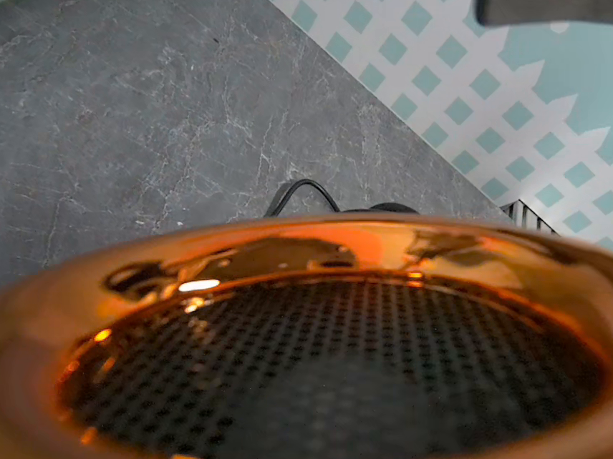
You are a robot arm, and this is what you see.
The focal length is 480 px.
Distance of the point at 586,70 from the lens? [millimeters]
Maybe 572 millimeters.
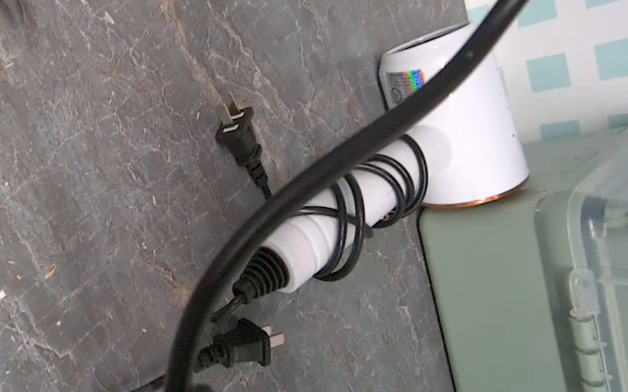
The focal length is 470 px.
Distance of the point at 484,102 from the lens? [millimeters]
Maybe 371 millimeters.
